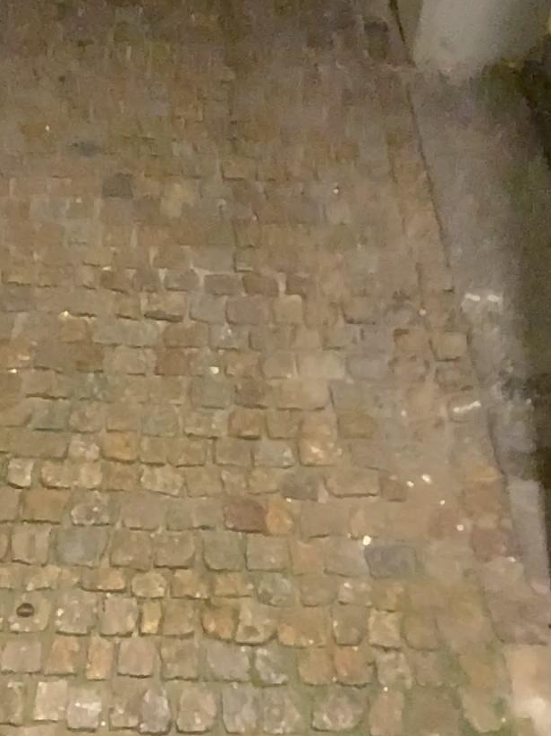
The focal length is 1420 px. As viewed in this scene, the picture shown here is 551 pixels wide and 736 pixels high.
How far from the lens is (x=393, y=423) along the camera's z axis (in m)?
2.40

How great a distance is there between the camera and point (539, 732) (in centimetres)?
198

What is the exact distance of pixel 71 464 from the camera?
7.49ft

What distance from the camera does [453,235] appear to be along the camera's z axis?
2752 mm

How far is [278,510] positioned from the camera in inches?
88.4

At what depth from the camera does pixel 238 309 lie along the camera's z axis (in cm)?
258

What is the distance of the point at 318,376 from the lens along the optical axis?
8.11ft

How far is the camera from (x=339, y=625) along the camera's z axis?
2098 millimetres
